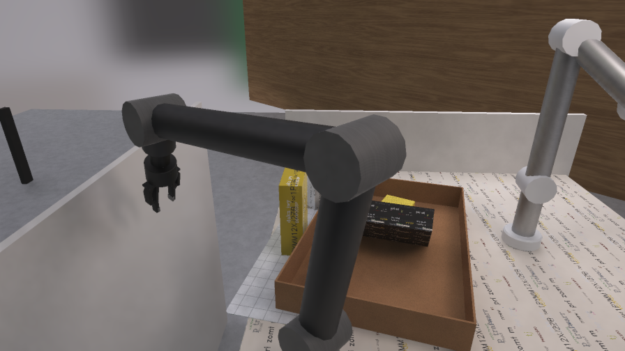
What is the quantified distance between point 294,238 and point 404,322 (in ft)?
1.17

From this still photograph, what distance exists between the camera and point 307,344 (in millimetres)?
588

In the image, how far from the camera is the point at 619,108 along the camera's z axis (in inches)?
32.15

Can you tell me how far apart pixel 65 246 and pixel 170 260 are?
50.7 centimetres

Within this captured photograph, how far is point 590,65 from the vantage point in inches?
32.37

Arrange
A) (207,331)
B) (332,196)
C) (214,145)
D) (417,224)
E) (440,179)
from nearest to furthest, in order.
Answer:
(332,196), (214,145), (417,224), (440,179), (207,331)

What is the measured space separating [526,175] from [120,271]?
105.0 cm

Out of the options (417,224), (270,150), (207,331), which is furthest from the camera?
(207,331)

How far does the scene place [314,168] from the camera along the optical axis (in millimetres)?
456

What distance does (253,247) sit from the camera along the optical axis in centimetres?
251.5

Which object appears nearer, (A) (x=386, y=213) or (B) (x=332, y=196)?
(B) (x=332, y=196)

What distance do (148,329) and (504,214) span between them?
1.12 meters

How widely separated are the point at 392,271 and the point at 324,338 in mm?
397

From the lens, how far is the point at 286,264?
868 millimetres

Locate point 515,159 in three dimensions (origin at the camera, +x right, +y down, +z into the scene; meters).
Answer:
(0.783, -0.063, 1.489)

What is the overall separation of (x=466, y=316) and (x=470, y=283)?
6.9cm

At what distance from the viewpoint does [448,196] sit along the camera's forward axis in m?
1.25

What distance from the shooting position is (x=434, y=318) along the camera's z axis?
0.73 meters

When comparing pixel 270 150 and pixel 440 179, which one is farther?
pixel 440 179

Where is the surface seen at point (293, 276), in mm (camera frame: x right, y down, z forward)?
(-46, 245, 930)

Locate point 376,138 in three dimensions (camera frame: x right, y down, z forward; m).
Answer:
(0.072, -0.041, 0.436)

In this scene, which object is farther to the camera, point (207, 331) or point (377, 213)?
point (207, 331)

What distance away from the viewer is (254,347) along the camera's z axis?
75.4 centimetres
